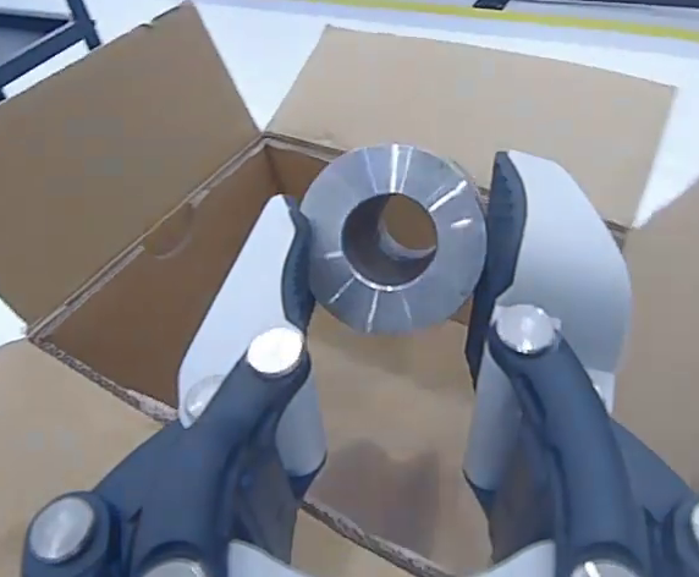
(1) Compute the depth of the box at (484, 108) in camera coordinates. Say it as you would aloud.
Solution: Forty-four centimetres
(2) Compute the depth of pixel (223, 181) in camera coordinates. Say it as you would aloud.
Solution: Forty-eight centimetres
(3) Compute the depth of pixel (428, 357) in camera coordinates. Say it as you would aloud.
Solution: Fifty-two centimetres
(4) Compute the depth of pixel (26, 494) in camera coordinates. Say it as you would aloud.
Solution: Thirty centimetres
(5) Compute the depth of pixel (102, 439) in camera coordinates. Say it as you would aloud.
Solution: Thirty-two centimetres
